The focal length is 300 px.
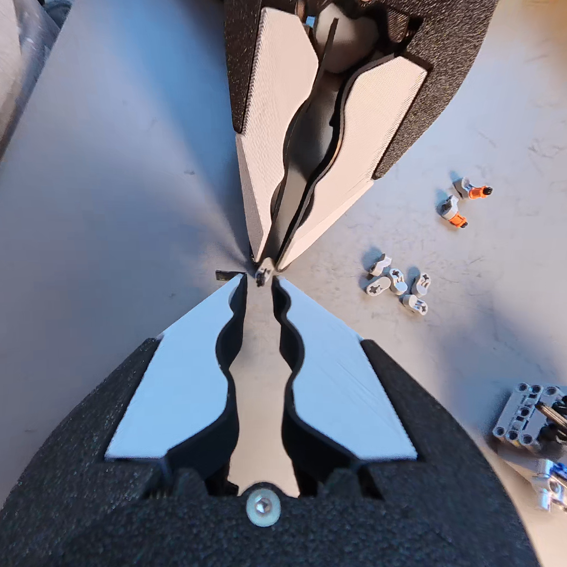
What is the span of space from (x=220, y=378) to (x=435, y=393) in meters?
0.16

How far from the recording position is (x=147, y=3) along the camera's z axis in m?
0.19

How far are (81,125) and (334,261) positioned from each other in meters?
0.16

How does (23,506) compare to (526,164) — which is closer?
(23,506)

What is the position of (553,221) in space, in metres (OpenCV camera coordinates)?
(0.193, -0.041, 0.241)

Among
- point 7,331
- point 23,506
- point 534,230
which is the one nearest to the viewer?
point 23,506

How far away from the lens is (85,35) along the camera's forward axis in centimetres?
17.9

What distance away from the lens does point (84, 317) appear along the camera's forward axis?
0.484ft

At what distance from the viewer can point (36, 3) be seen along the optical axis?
0.650 feet

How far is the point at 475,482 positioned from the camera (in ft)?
0.19

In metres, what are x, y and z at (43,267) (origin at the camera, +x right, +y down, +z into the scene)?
(-0.123, -0.007, 0.148)

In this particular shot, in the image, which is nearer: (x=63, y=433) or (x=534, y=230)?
(x=63, y=433)

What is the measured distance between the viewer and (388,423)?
0.228 ft

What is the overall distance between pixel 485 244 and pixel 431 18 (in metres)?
0.15

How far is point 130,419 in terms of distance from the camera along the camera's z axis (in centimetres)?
6.6

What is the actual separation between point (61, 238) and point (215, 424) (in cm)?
14.4

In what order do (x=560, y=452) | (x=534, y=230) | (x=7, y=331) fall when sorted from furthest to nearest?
(x=534, y=230) > (x=560, y=452) > (x=7, y=331)

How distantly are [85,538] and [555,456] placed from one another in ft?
0.71

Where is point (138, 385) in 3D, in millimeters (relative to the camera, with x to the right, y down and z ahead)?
(-39, 27, 75)

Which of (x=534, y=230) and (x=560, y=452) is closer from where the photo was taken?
(x=560, y=452)

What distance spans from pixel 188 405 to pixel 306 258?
12.9 cm

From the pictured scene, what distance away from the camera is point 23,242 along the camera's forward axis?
147mm

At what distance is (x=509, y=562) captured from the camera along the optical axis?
47mm
